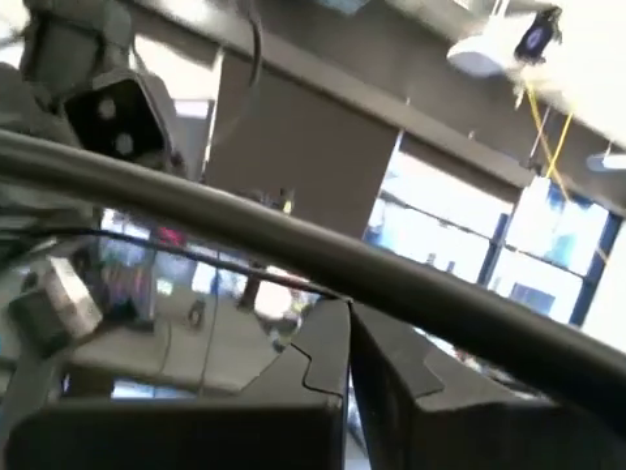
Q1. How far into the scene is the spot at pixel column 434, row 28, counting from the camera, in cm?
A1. Approximately 347.4 cm.

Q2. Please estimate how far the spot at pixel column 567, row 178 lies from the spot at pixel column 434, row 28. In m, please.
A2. I'd say 2.011 m.

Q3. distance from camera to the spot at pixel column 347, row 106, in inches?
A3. 132.3 in from the camera.

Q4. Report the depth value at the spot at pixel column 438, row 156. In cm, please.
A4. Approximately 374.0 cm.

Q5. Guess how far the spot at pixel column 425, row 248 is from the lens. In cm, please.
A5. Maybe 389.7 cm.

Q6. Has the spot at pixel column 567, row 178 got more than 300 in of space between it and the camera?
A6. no

